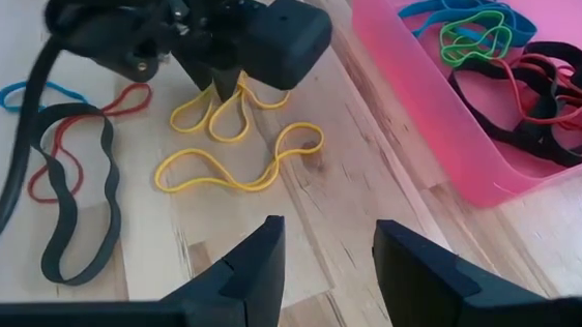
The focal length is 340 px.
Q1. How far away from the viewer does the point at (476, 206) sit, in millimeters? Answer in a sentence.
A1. The camera sees the point at (476, 206) at a depth of 248 mm.

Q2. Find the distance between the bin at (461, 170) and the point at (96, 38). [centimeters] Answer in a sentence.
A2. distance from the bin at (461, 170) to the point at (96, 38) is roughly 24.0 cm

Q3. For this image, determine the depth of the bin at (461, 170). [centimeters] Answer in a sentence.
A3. The bin at (461, 170) lies at roughly 24.0 cm from the camera.

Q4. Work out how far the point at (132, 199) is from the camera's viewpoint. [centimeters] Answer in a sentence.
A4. The z-distance from the camera to the point at (132, 199) is 25.5 cm.

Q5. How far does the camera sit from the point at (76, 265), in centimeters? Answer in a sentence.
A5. From where the picture was taken, the point at (76, 265) is about 23.2 cm away.

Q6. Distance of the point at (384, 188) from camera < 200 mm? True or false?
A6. false

